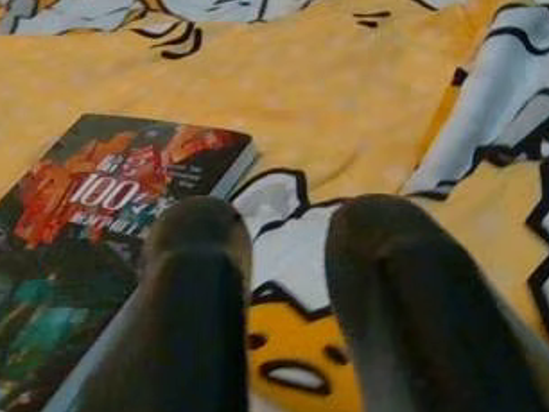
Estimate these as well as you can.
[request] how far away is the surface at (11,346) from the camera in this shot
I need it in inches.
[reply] 13.5 in
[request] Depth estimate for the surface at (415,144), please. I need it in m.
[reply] 0.392 m
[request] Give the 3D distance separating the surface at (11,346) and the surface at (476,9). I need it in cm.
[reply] 33.2 cm
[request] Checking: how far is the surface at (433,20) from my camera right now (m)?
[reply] 0.497 m
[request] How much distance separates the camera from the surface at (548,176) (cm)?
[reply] 31.1 cm
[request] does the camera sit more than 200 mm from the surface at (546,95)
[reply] yes
